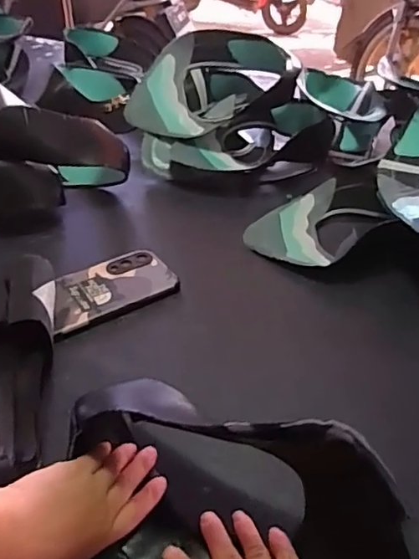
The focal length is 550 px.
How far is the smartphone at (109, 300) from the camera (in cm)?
57.9
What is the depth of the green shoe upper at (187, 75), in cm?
82.0
